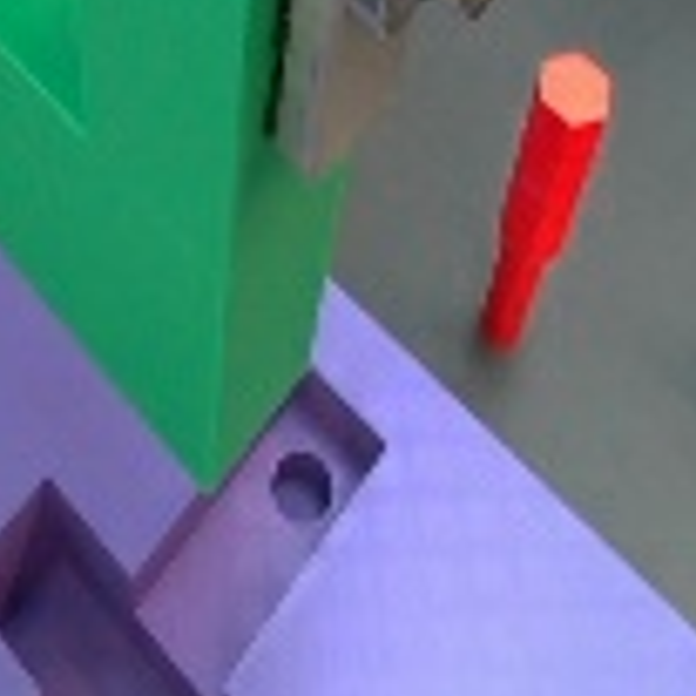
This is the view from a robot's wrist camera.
Euclidean distance the surface at 118,280 to the surface at 327,618:
140 millimetres
the surface at 118,280 vs the surface at 456,179 nearer camera:
the surface at 118,280
depth of the surface at 408,449:
325 millimetres
3D dist the surface at 57,37 to the surface at 462,692:
183 millimetres
the surface at 462,692 observed depth:
298 millimetres
less depth (the surface at 57,37 vs the surface at 415,145):
the surface at 57,37
the surface at 327,618 z distance from camera:
301 millimetres
